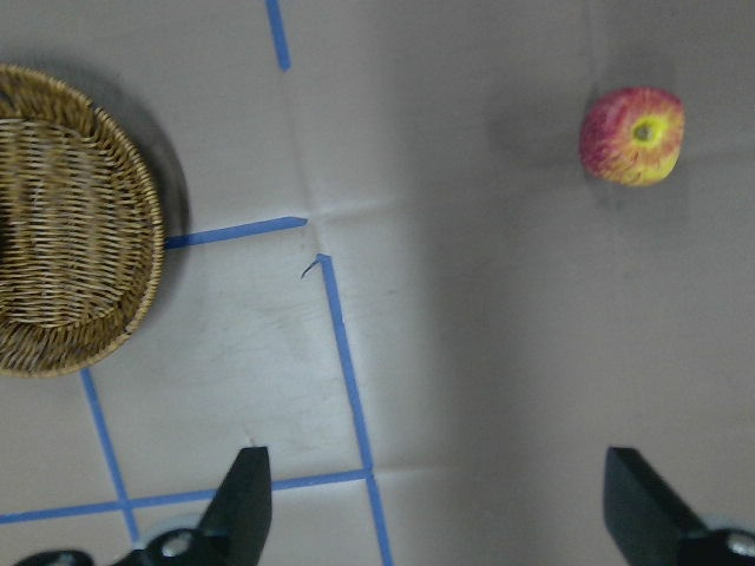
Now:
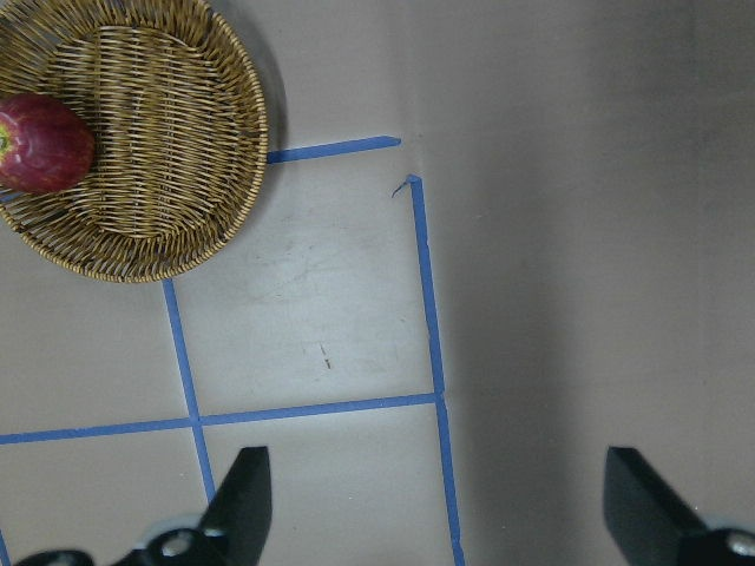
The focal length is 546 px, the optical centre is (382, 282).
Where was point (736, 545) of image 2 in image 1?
on the gripper
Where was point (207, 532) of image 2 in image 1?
on the gripper
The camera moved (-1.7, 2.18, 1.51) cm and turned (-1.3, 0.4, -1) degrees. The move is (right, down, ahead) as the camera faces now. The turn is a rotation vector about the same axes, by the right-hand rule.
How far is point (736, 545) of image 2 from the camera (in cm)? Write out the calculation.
Same point in image 1: it moves with the camera, so can't triangulate
Depth ≈ 9.8 cm
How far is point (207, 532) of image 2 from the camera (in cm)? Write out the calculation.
Same point in image 1: it moves with the camera, so can't triangulate
Depth ≈ 11.1 cm
